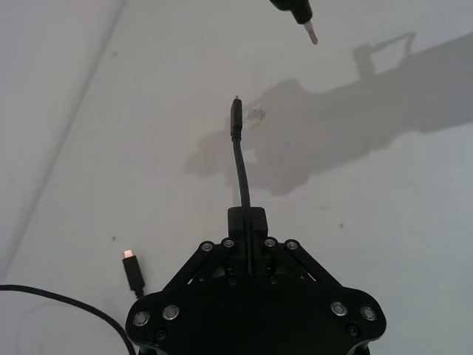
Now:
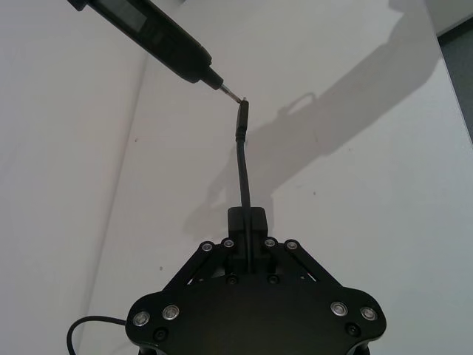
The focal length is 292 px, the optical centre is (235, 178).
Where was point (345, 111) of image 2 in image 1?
[418, 112]
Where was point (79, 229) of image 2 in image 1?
[19, 139]
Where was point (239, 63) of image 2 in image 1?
out of view
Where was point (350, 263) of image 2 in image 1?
hidden
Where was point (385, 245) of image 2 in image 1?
[422, 325]
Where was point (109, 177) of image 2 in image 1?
[72, 79]
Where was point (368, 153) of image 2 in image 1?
[435, 187]
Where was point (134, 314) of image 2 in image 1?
on the gripper
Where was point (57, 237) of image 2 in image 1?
out of view
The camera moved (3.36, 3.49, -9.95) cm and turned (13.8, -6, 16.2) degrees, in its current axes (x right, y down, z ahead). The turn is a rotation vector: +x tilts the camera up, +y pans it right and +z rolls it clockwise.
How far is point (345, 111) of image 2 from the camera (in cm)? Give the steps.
In image 1: (418, 112)
Lens distortion: small
With the camera's turn undone = (418, 112) rotated by (-13.8, 6, -16.2) degrees = (436, 127)
Parallax in x = 436 − 345 = 91 px
Pixels from centre = 436 − 235 = 201 px
Depth = (focal length × move right − pixels from centre × move ahead) ÷ parallax = (292 × 3.36 − 201 × (-9.95)) ÷ 91 = (981.12 − (-1999.95)) ÷ 91 = 2981.07 ÷ 91 = 32.8 cm
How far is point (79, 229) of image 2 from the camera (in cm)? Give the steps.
In image 1: (19, 139)
Lens distortion: small
With the camera's turn undone = (19, 139) rotated by (-13.8, 6, -16.2) degrees = (66, 264)
Parallax in y = 264 − 229 = 35 px
Pixels from centre = 264 − 178 = 86 px
Depth = (focal length × move down − pixels from centre × move ahead) ÷ parallax = (292 × 3.49 − 86 × (-9.95)) ÷ 35 = (1019.08 − (-855.7)) ÷ 35 = 1874.78 ÷ 35 = 53.6 cm
